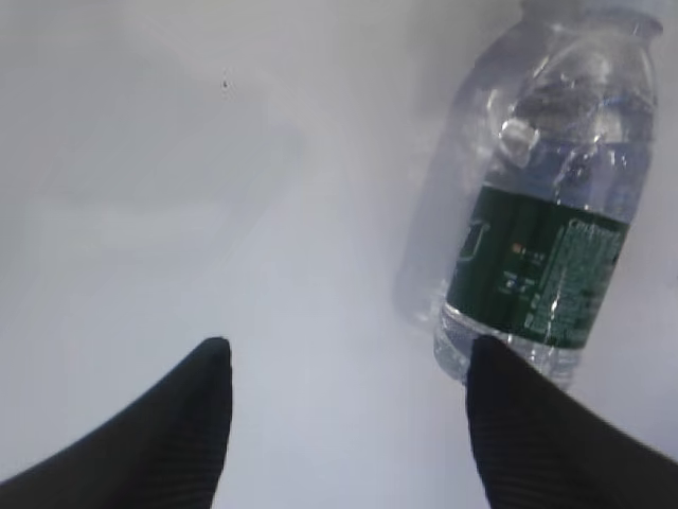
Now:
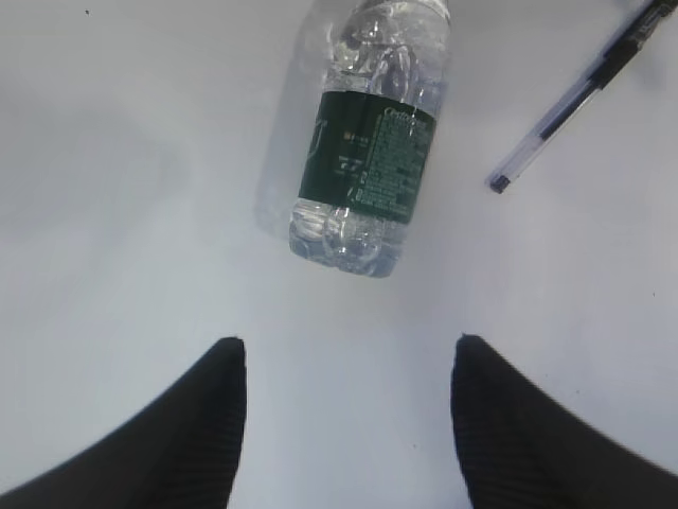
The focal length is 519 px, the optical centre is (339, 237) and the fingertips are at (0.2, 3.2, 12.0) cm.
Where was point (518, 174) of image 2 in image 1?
out of view
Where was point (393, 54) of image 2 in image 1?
[579, 154]
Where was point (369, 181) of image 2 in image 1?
[542, 306]
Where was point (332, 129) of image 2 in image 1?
[495, 237]
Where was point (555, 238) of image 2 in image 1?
out of view
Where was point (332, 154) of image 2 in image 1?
[494, 267]
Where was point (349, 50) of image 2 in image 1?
[519, 141]
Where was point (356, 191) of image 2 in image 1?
[525, 316]
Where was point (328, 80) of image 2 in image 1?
[490, 170]
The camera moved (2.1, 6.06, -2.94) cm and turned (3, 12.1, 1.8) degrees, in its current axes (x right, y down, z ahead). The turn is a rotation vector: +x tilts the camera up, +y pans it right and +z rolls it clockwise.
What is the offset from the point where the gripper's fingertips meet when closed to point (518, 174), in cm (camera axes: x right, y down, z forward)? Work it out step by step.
Match in image 1: out of view, so can't triangulate
Depth ≈ 30.3 cm
Right of the camera = (x - centre x) × depth / focal length = (518 - 339) × 30.3 / 519 = 10.5 cm
Down from the camera = (y - centre y) × depth / focal length = (174 - 237) × 30.3 / 519 = -3.7 cm
From the fingertips = (right, down, depth) - fingertips = (10.5, -3.7, 30.3) - (0.2, 3.2, 12.0) = (10.3, -6.9, 18.3) cm
Between the fingers? no
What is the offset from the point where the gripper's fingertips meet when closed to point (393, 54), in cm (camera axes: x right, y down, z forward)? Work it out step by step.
Match in image 1: (579, 154)
Lens distortion: small
Corrected for the turn = (579, 154) rotated by (-3, -12.1, -1.8) degrees = (453, 181)
Shift in y = 181 - 54 = 127 px
Pixels from centre = 181 - 237 = -56 px
Depth = (focal length × move down - pixels from centre × move ahead) / shift = (519 × 6.06 - (-56) × (-2.94)) / 127 = (3145.14 - 164.64) / 127 = 2980.5 / 127 = 23.5 cm
Right of the camera = (x - centre x) × depth / focal length = (393 - 339) × 23.5 / 519 = 2.4 cm
Down from the camera = (y - centre y) × depth / focal length = (54 - 237) × 23.5 / 519 = -8.3 cm
From the fingertips = (right, down, depth) - fingertips = (2.4, -8.3, 23.5) - (0.2, 3.2, 12.0) = (2.2, -11.5, 11.5) cm
Between the fingers? no
